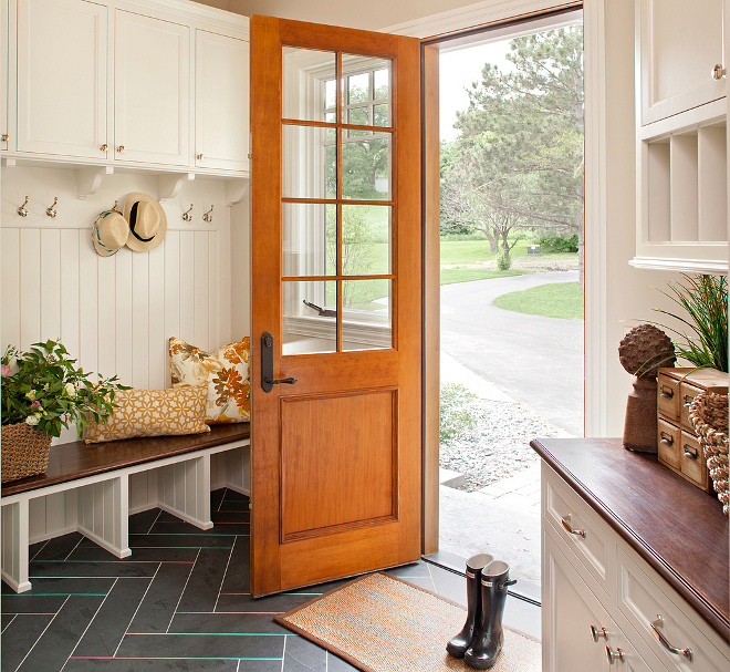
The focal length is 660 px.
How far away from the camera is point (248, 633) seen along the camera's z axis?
7.99ft

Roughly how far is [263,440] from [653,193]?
1668 mm

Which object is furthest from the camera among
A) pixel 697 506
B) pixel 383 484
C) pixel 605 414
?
pixel 383 484

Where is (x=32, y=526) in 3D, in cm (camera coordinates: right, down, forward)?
(-159, 91, 315)

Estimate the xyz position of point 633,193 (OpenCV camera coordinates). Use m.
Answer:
(0.92, -0.49, 2.27)

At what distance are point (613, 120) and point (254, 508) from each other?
6.46 ft

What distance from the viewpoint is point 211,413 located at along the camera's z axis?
3551mm

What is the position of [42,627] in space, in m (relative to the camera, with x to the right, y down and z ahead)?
(-1.20, 1.08, 2.46)

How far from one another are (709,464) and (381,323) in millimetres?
1660

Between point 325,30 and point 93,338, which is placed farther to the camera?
point 93,338

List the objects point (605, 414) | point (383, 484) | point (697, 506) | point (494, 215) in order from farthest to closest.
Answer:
point (494, 215) → point (383, 484) → point (605, 414) → point (697, 506)

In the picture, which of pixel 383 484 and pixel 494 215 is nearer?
pixel 383 484

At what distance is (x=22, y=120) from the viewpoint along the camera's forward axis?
8.63ft

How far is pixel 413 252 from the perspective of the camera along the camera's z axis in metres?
2.85

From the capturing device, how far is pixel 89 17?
9.14 feet

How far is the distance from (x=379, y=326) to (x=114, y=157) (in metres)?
1.40

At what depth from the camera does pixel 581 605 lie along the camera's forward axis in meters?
1.58

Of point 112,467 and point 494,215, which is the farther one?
point 494,215

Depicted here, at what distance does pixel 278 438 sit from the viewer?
265cm

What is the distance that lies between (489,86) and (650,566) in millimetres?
4421

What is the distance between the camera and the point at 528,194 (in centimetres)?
502

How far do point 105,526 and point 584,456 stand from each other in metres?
2.33

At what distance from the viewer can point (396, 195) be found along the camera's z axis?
279cm
